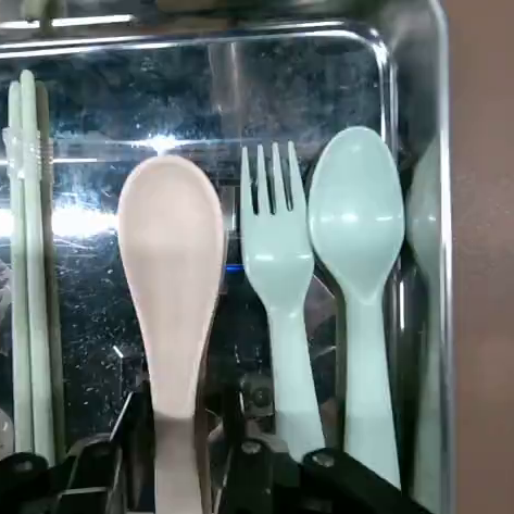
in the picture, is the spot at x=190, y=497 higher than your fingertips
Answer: no
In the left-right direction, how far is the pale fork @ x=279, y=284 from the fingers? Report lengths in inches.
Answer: right: 1.3 in
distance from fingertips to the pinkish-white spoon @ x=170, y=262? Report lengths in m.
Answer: around 0.057 m
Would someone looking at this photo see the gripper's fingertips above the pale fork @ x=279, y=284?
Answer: no
